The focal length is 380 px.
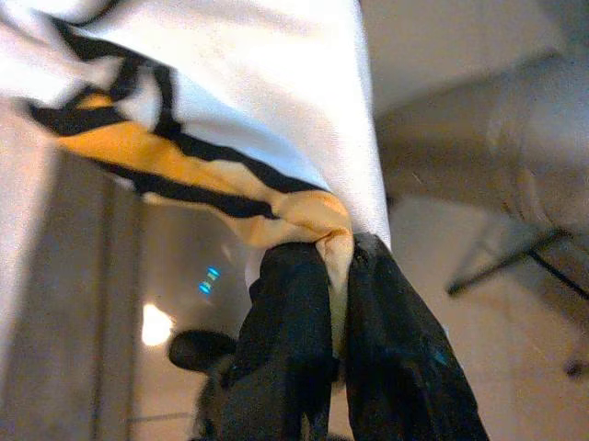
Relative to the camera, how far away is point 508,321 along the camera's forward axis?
876 mm

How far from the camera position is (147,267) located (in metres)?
0.592

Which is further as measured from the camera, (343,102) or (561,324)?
(561,324)

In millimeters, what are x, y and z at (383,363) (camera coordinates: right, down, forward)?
(14, 23, 62)

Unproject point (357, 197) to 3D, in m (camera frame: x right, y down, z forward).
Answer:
(0.015, -0.006, 0.090)

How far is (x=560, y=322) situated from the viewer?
93.6 centimetres

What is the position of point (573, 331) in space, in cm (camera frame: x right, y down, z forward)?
(71.5, 28.0, 95.3)

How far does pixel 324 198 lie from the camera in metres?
0.081

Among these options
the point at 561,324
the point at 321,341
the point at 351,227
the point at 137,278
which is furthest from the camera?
the point at 561,324

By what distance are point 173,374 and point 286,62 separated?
60.5cm

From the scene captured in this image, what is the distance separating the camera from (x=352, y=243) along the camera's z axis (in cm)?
7.8

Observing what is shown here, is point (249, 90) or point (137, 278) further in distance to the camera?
point (137, 278)

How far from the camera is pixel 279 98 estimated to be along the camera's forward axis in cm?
9.7

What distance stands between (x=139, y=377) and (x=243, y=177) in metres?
0.591

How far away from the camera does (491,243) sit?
867 mm

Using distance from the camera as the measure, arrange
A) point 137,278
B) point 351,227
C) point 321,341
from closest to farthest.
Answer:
point 321,341, point 351,227, point 137,278

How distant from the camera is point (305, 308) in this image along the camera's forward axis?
0.066m

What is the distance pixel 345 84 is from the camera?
95 mm

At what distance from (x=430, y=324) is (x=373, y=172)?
40mm

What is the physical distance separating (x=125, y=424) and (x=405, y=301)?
637 mm

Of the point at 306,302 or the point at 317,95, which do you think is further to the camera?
the point at 317,95

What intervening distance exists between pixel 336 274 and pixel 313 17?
67 mm

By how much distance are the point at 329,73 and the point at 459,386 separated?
77 mm
